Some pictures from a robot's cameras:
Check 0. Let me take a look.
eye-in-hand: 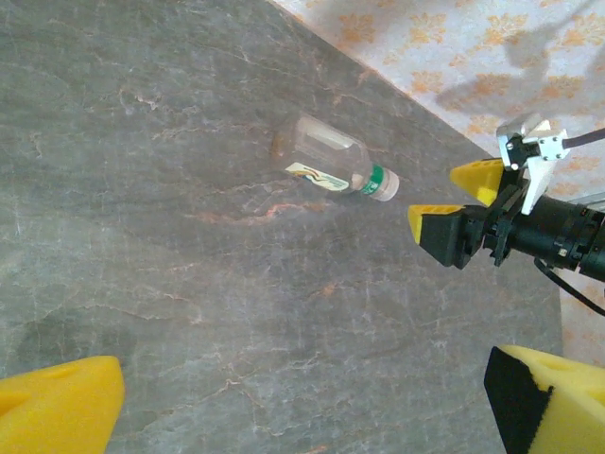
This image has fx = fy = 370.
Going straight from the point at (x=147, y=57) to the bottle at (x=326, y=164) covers 21.7 cm.
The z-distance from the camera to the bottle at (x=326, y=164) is 41.7 cm.
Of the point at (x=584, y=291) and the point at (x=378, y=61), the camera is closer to the point at (x=378, y=61).
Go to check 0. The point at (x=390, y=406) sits 45.2 cm from the camera.
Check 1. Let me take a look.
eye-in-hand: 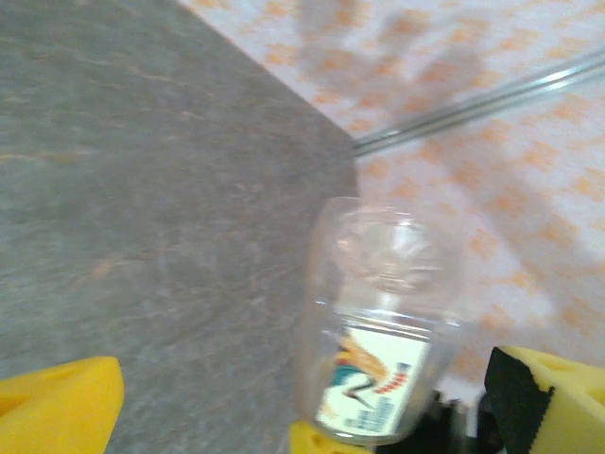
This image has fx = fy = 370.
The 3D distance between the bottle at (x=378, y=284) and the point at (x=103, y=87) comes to 34.8 cm.
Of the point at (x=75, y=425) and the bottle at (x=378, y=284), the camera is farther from the bottle at (x=378, y=284).
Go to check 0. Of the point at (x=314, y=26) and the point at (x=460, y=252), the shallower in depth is the point at (x=460, y=252).
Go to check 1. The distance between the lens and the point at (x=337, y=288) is 12.7 cm.
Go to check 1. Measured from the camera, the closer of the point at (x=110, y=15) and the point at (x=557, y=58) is the point at (x=110, y=15).
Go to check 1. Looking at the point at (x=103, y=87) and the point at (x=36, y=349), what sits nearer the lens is the point at (x=36, y=349).
